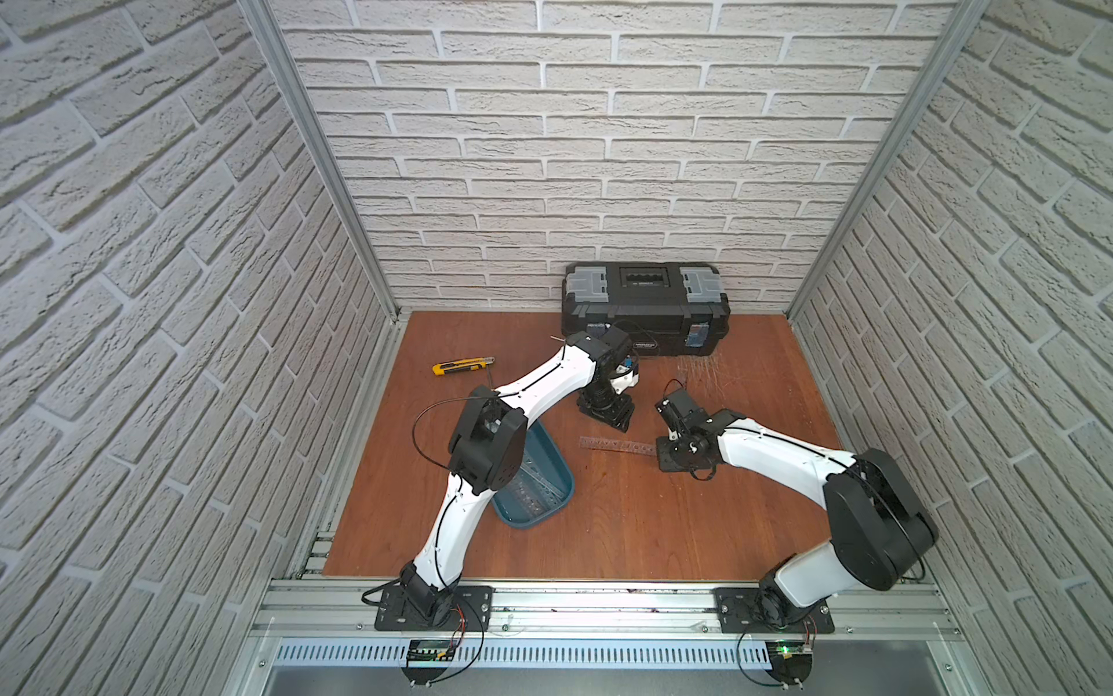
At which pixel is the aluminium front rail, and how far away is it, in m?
(523, 613), 0.765 m
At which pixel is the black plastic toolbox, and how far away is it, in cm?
(639, 308), 99.5 cm
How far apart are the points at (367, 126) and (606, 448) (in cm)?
85.6
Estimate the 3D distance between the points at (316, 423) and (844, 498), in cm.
96.1
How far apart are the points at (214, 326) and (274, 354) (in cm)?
14.1
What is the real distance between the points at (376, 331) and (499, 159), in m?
0.601
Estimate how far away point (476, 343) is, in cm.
115.7
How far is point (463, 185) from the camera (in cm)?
97.1
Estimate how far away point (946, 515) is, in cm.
75.9
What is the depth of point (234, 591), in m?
0.693
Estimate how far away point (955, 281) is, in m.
0.735
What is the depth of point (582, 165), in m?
0.932
